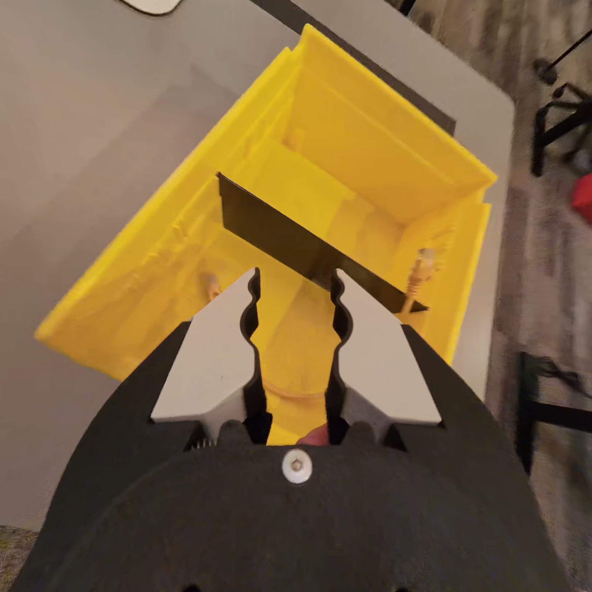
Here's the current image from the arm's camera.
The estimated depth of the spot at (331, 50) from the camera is 0.19m.
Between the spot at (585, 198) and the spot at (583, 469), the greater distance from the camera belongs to the spot at (585, 198).
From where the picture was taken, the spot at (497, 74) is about 1.78m away.
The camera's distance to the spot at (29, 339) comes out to 0.19m.
